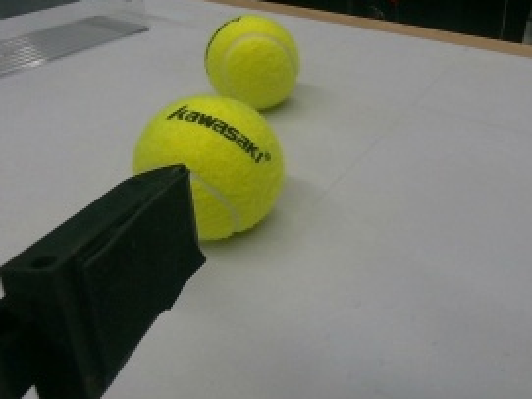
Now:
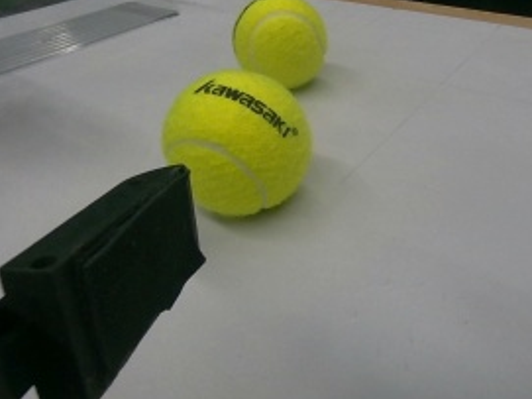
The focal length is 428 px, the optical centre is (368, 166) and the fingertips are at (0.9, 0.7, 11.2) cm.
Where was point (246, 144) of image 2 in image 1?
[219, 170]
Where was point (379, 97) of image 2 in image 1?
[351, 118]
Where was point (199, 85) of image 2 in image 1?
[171, 111]
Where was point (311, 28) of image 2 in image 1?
[283, 51]
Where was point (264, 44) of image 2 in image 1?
[236, 65]
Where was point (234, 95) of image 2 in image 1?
[208, 121]
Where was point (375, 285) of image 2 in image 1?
[349, 307]
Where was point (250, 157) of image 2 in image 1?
[223, 182]
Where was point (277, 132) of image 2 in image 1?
[250, 158]
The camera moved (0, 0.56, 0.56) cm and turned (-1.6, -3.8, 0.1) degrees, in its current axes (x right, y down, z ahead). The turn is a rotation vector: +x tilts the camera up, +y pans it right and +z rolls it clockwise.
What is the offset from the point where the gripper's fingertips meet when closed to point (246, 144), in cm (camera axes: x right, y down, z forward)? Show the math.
Same point in image 1: (219, 170)
Lens distortion: small
Without the rotation = (219, 170) rotated by (1.6, 3.8, -0.1) degrees = (250, 158)
Disparity in y = 158 - 144 = 14 px
Pixels from centre = 158 - 166 = -8 px
Depth = (focal length * move down - pixels from centre * move ahead) / disparity = (428 * 0.56 - (-8) * 0.56) / 14 = (239.68 - (-4.48)) / 14 = 244.16 / 14 = 17.4 cm
Right of the camera = (x - centre x) * depth / focal length = (246 - 368) * 17.4 / 428 = -5.0 cm
Down from the camera = (y - centre y) * depth / focal length = (144 - 166) * 17.4 / 428 = -0.9 cm
Offset = (right, down, depth) - fingertips = (-5.0, -0.9, 17.4) - (0.9, 0.7, 11.2) = (-5.9, -1.6, 6.2) cm
Between the fingers? no
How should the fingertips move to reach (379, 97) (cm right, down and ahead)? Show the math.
Same point in image 1: (351, 118)
Lens distortion: small
Without the rotation = (351, 118) rotated by (1.6, 3.8, -0.1) degrees = (379, 106)
Disparity in y = 106 - 97 = 9 px, too small to triangulate
Depth ~ 30.4 cm
Right of the camera = (x - centre x) * depth / focal length = (379 - 368) * 30.4 / 428 = 0.8 cm
Down from the camera = (y - centre y) * depth / focal length = (97 - 166) * 30.4 / 428 = -4.9 cm
Offset = (right, down, depth) - fingertips = (0.8, -4.9, 30.4) - (0.9, 0.7, 11.2) = (-0.1, -5.6, 19.2) cm
Between the fingers? no
